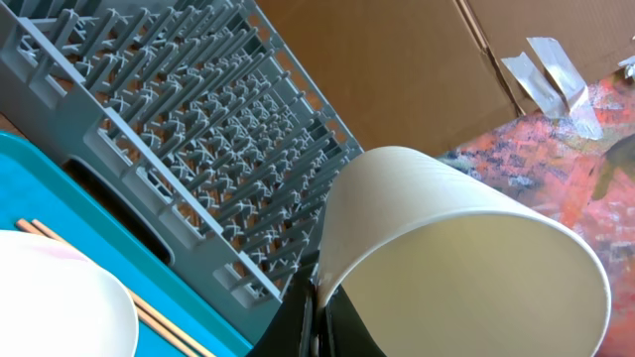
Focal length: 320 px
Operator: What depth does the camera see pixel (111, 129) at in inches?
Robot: 12.0
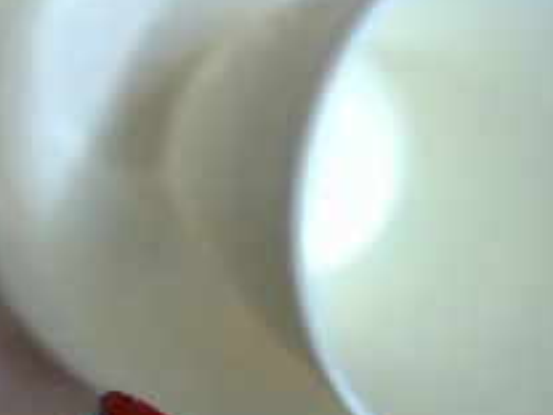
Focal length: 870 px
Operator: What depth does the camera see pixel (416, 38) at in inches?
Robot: 7.2
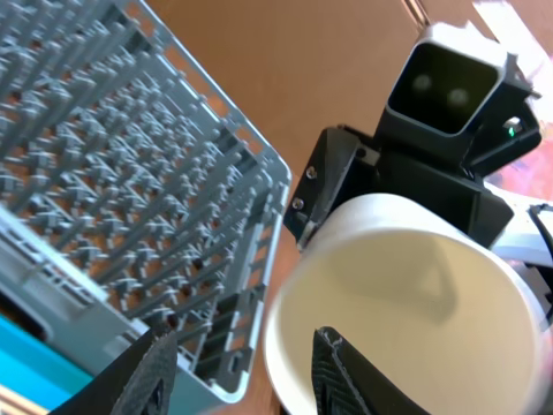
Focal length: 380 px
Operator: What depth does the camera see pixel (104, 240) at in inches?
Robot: 16.6
